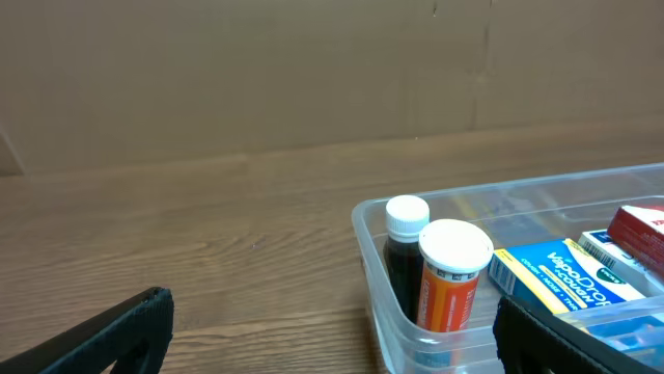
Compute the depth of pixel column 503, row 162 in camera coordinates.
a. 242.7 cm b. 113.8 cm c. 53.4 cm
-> c
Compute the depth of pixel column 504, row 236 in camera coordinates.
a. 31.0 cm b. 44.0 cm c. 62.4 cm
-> a
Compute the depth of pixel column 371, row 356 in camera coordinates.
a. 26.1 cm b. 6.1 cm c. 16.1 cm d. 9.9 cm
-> a
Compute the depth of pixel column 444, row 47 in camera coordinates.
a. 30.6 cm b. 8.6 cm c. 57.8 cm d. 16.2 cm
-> c
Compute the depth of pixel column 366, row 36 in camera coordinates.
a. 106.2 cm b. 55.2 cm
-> b
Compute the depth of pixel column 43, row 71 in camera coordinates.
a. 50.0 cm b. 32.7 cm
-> a
